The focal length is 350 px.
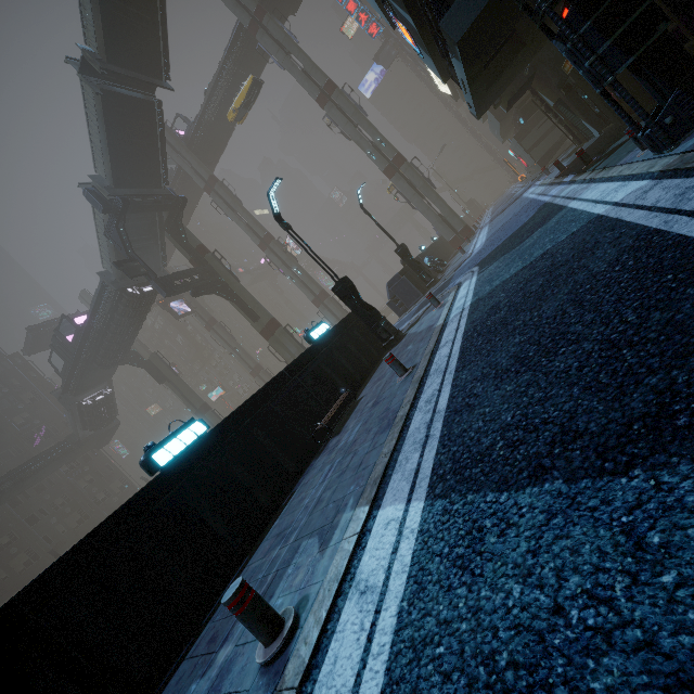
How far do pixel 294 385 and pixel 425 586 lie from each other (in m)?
6.86

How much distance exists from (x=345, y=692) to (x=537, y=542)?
1.43 m

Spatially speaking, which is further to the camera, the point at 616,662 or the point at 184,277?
the point at 184,277

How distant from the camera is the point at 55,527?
42656 millimetres

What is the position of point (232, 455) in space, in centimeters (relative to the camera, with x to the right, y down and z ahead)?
(-218, 208, 662)

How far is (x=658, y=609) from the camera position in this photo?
1259 millimetres

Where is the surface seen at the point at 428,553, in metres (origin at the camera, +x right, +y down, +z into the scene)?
(0.57, 1.45, 2.43)

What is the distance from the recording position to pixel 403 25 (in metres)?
9.59

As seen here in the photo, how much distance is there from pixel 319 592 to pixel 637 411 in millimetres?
2854

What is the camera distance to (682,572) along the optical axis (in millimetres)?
1292

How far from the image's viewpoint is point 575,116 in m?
16.3

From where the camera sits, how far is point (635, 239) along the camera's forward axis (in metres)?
3.94

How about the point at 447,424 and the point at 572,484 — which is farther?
the point at 447,424

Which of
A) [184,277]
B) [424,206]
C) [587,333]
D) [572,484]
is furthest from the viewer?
[424,206]

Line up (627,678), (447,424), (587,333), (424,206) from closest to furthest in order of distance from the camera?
1. (627,678)
2. (587,333)
3. (447,424)
4. (424,206)

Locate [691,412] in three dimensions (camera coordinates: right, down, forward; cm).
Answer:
(175, 33, 177)

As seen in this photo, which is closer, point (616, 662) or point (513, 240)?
point (616, 662)

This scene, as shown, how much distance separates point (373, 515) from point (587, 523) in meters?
2.22

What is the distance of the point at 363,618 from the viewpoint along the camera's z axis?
2412 millimetres

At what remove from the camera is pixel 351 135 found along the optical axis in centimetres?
3228

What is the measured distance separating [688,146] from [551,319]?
368 centimetres

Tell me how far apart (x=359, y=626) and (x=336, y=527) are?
1.58 meters

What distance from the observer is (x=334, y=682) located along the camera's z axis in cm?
216
